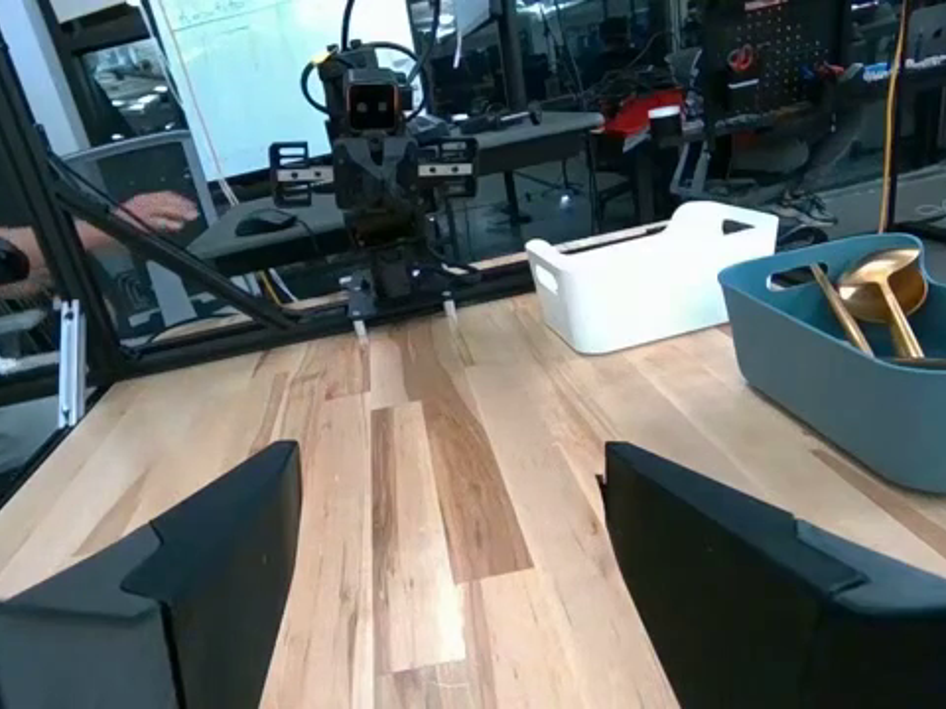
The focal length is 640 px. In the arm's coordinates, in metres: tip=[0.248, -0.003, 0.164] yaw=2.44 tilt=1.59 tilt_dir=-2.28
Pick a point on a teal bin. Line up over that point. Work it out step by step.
Teal bin: at (923, 422)
Spot straight below the gripper: below the image
Error right in the image ≈ 0.218 m
Error up in the image ≈ 0.175 m
Image right, in the arm's axes = (cos(yaw), sin(yaw)) = (cos(2.44), sin(2.44)) = (-0.764, 0.645)
Image up, in the arm's axes = (-sin(yaw), cos(yaw)) = (-0.645, -0.764)
Move = error right * image right + error up * image up = 0.218 * (-0.764, 0.645) + 0.175 * (-0.645, -0.764) = (-0.279, 0.007) m
Target = tip + move = (0.248, -0.003) + (-0.279, 0.007) = (-0.031, 0.004) m
Length of the move = sqrt((-0.279)^2 + 0.007^2) = 0.279 m
Lined up before the move (within 0.02 m)? 0.279 >= 0.02, so no
